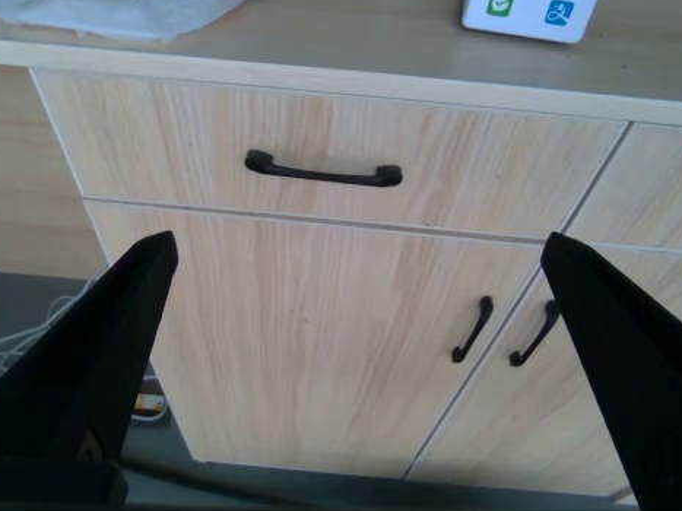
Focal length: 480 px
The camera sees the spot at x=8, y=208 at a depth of 42.4 in.
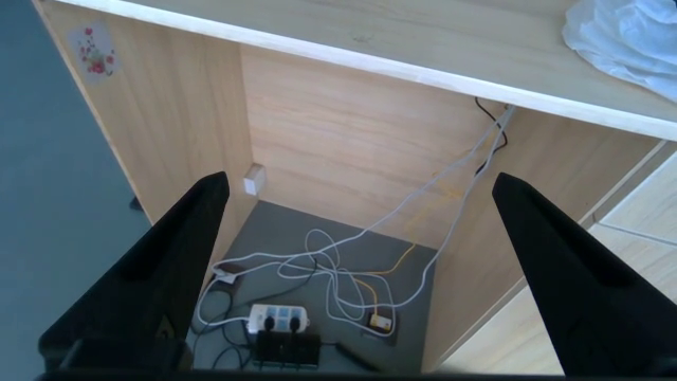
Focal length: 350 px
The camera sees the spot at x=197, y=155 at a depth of 33.7 in.
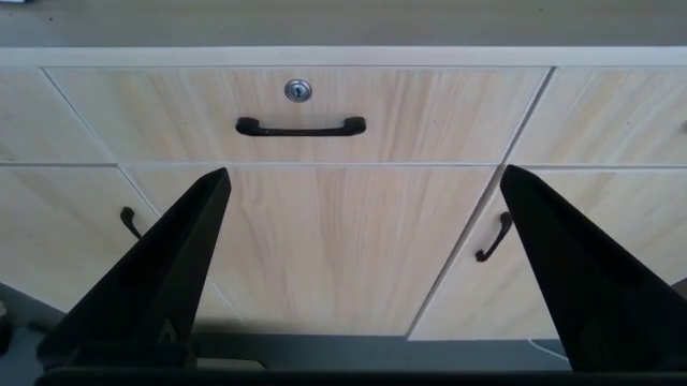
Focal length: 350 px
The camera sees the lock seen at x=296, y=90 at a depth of 12.6 in.
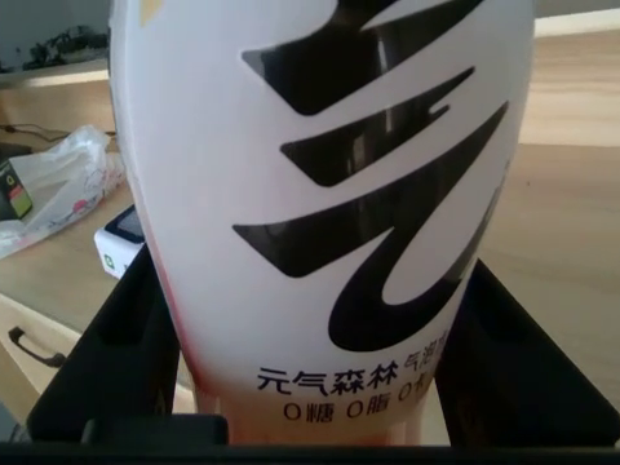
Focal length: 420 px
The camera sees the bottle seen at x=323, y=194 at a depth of 2.3 in.
